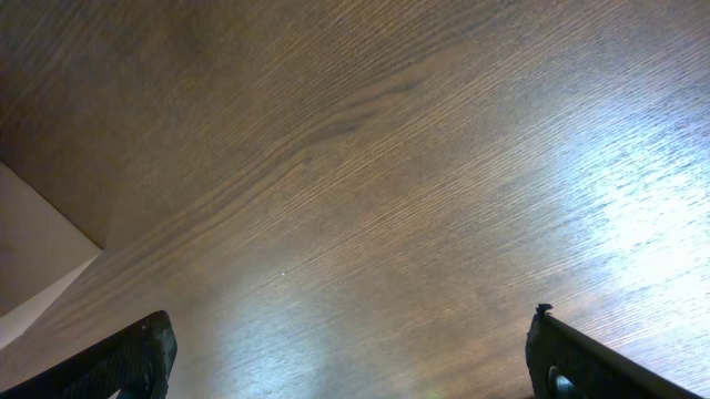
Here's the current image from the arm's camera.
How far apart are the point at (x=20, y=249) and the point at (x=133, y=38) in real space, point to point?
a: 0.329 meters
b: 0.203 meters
b: 0.203 meters
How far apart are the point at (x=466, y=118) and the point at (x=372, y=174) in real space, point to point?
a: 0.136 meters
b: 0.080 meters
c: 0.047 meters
b: 0.080 meters
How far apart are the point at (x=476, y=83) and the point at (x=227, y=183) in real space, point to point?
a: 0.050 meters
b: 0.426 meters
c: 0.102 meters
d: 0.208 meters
d: 0.208 meters
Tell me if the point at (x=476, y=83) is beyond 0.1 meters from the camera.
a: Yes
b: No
a: Yes
